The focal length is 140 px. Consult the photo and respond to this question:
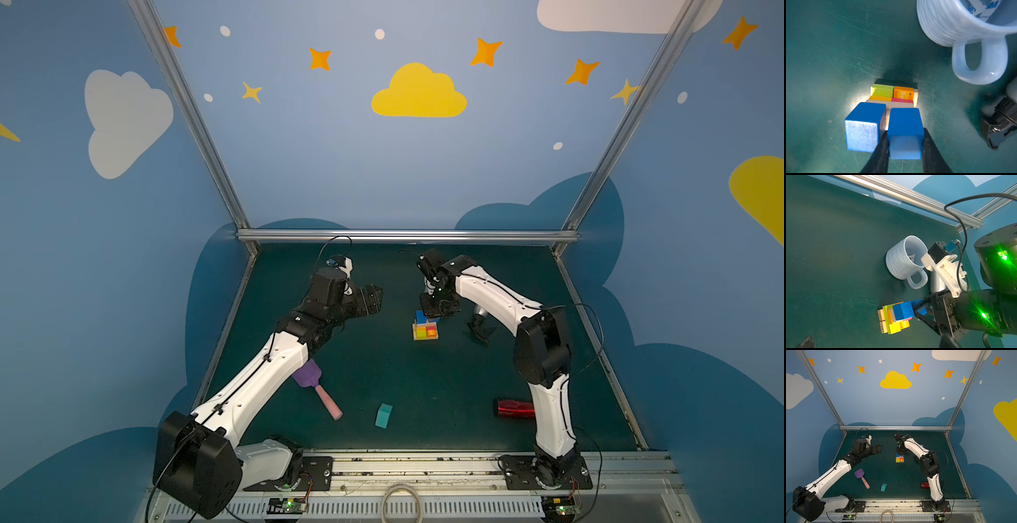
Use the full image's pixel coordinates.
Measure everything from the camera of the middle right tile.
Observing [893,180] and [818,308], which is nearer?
[818,308]

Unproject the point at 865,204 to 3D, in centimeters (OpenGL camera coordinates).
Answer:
(-12.3, 17.8, -44.8)

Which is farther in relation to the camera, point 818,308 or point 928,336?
point 928,336

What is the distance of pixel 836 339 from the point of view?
0.258 metres

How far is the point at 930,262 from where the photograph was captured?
26.3 cm

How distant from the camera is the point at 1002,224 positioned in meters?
0.691

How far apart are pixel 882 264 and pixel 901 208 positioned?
26.9cm

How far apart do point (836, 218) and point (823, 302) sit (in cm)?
21.7

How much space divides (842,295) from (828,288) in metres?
0.035

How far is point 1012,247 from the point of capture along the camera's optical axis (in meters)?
0.164

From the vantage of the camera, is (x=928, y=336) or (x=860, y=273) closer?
(x=860, y=273)

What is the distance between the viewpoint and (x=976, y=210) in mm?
729

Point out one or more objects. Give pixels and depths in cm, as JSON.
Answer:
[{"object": "white ribbed mug", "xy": [904, 258], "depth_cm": 35.9}]

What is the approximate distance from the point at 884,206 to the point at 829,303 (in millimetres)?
367

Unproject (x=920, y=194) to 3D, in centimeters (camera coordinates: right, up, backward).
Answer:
(6.6, 22.7, -52.3)

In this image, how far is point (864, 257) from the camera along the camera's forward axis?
37.0 centimetres

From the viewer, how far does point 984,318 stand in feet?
0.663

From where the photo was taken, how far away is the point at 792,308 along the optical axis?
0.748ft
